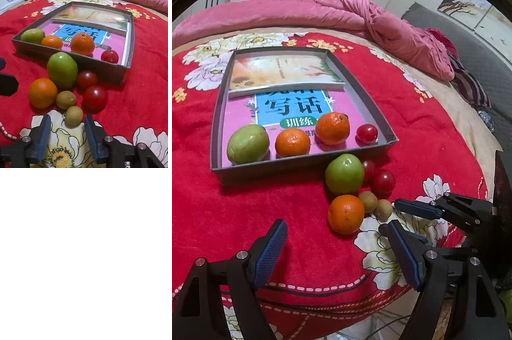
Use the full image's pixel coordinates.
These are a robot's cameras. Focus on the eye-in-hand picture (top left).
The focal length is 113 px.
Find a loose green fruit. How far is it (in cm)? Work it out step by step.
Position in the image: (62, 70)
Edges: (50, 56), (74, 84)
Apparent size = √((74 - 50)² + (84 - 56)²) = 37 px
Physical size ≈ 5.0 cm
Distance from the camera = focal length · physical size / apparent size = 113 · 5.0 / 37 = 15.3 cm
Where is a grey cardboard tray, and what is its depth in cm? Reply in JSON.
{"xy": [103, 69], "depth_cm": 15.0}
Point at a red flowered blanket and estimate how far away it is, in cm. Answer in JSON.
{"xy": [152, 88], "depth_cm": 14.3}
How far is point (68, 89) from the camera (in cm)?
16.5
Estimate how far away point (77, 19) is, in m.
0.264
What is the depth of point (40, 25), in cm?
26.0
